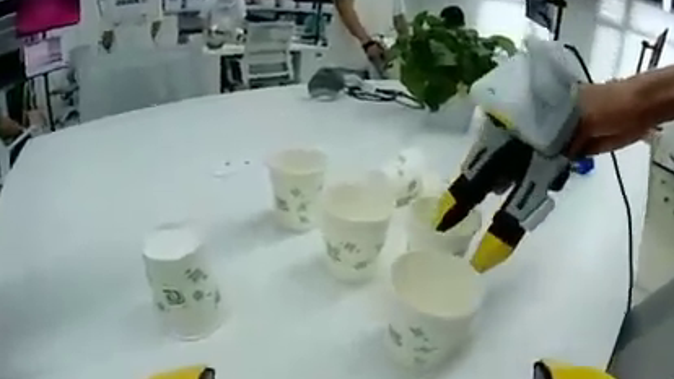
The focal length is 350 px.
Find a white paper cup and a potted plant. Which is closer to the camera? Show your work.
White paper cup: at (438, 291), depth ≈ 23.9 cm
Potted plant: at (442, 56), depth ≈ 75.6 cm
Compare the depths: 23.9 < 75.6
Answer: white paper cup
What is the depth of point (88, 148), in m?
0.58
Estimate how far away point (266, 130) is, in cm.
74.1
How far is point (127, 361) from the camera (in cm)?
22.3
